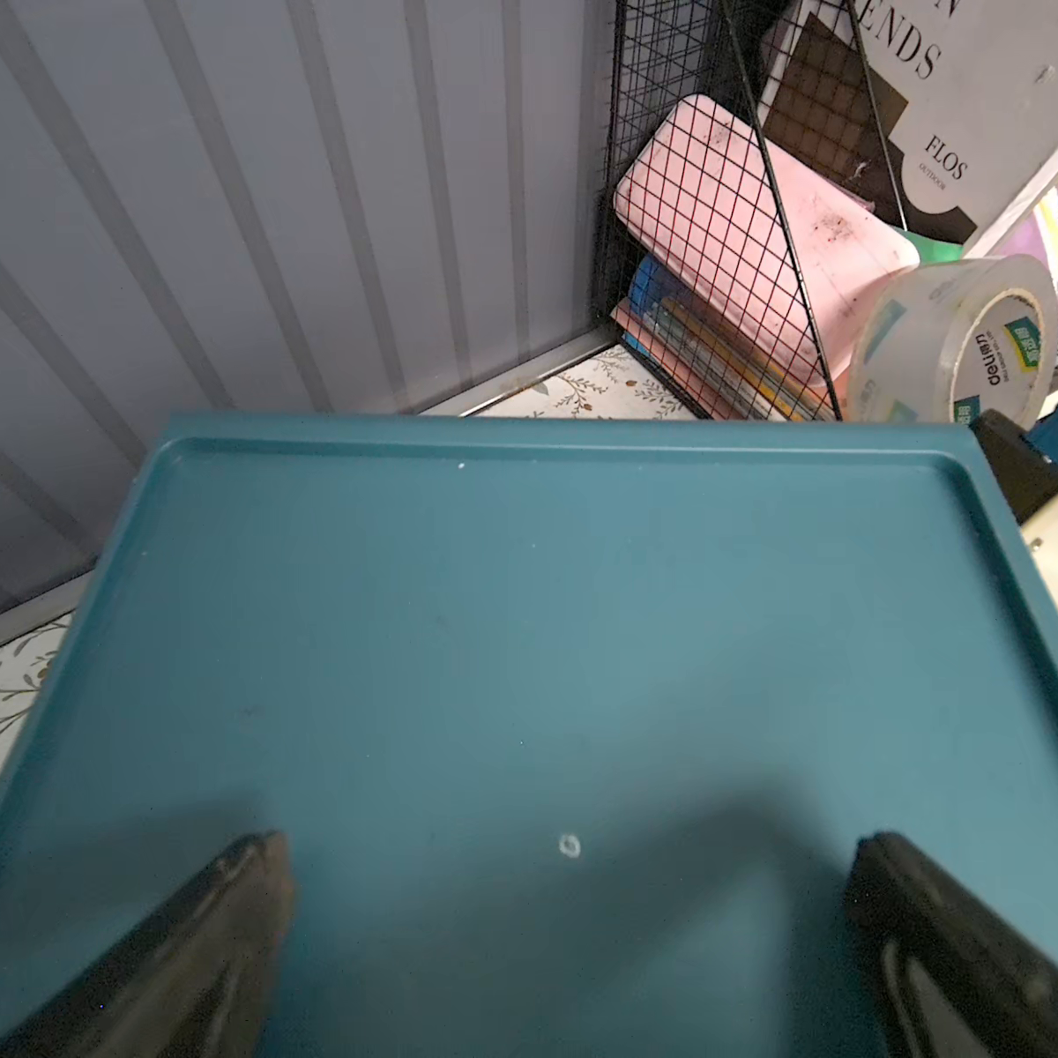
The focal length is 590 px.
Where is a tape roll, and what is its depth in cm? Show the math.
Location: (954, 354)
Opposite edges: (859, 335), (1054, 342)
Apparent size = √((1054 − 859)² + (342 − 335)²) = 195 px
Physical size ≈ 10.4 cm
Distance = focal length × physical size ÷ apparent size = 590 × 10.4 ÷ 195 = 31.5 cm
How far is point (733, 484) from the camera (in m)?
0.144
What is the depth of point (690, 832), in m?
0.103
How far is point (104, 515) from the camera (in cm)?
38.8
